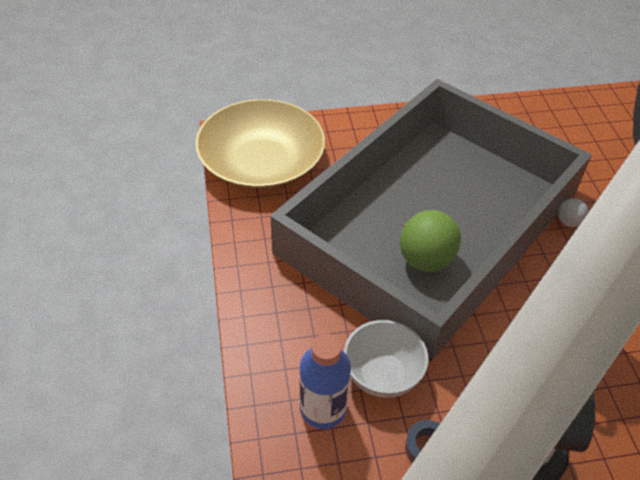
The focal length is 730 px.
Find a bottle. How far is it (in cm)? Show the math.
Pixel: (324, 382)
Endpoints: (300, 381), (349, 381)
Size in the image = 349 - 300 = 49 px
Physical size ≈ 5.1 cm
Distance from the camera = focal length · physical size / size in the image = 730 · 5.1 / 49 = 76.0 cm
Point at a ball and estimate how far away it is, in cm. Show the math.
Pixel: (572, 212)
Endpoints: (564, 223), (580, 200)
Size in the image = √((580 - 564)² + (223 - 200)²) = 28 px
Physical size ≈ 3.9 cm
Distance from the camera = focal length · physical size / size in the image = 730 · 3.9 / 28 = 101.7 cm
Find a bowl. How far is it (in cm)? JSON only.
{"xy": [386, 358], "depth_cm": 87.3}
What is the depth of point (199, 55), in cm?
252.5
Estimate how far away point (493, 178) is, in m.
1.081
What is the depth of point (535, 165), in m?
1.075
